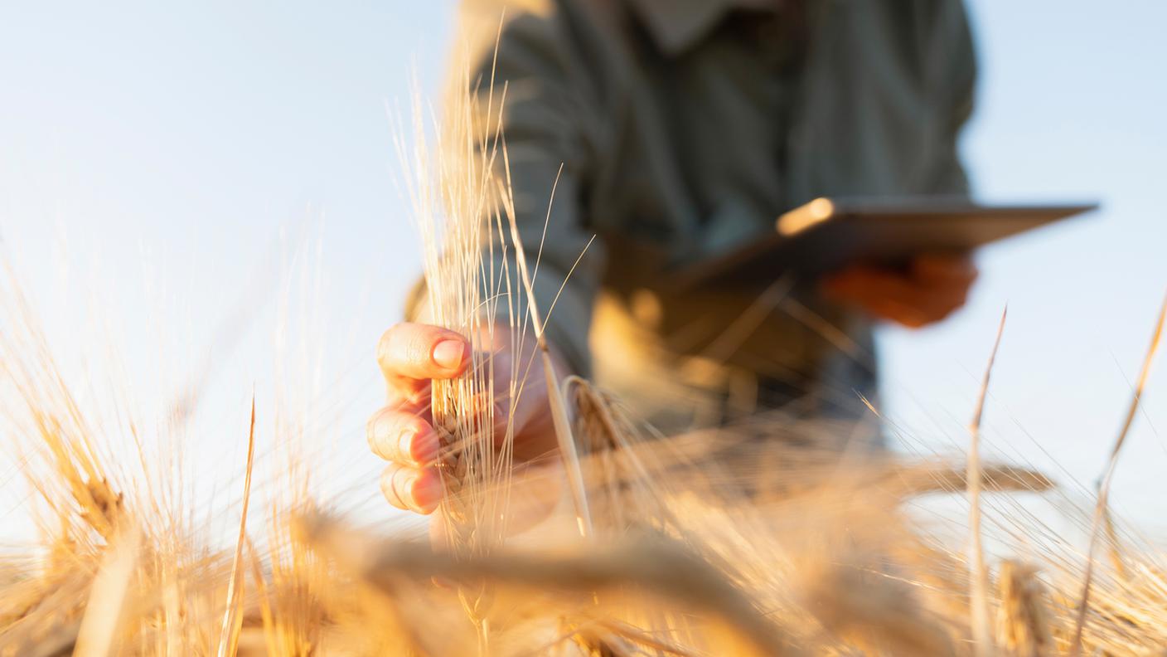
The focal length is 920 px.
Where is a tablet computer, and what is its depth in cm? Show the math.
Pixel: (871, 235)
Edge pixels: (678, 270), (1095, 203)
Span in the image = √((1095 - 678)² + (270 - 203)²) = 422 px
Actual span ≈ 23.0 cm
Distance from the camera = focal length · actual span / span in the image = 920 · 23.0 / 422 = 50.1 cm
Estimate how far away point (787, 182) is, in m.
0.704
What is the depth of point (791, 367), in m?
0.747
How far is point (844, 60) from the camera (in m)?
0.708
